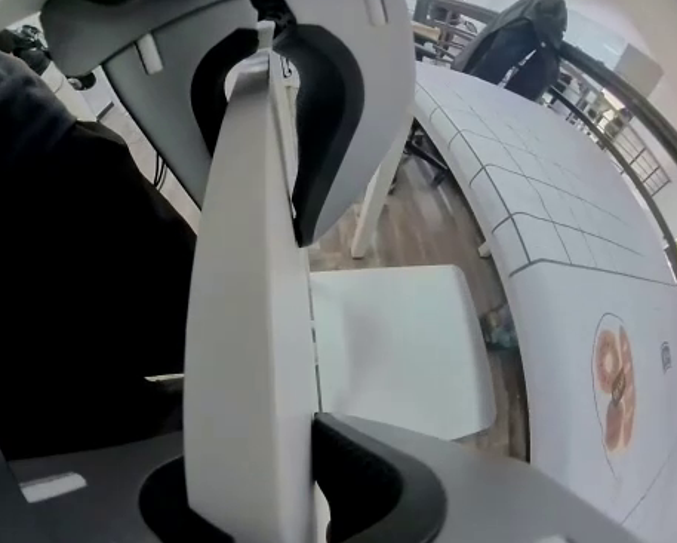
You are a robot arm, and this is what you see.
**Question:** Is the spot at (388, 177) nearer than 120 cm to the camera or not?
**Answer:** yes

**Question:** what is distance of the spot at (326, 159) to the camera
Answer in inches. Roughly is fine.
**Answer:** 3

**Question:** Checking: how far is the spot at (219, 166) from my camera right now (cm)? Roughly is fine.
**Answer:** 7

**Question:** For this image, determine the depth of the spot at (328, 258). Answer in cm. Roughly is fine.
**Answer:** 100

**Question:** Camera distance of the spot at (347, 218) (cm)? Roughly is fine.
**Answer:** 111

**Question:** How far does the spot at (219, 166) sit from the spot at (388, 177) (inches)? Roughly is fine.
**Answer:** 25

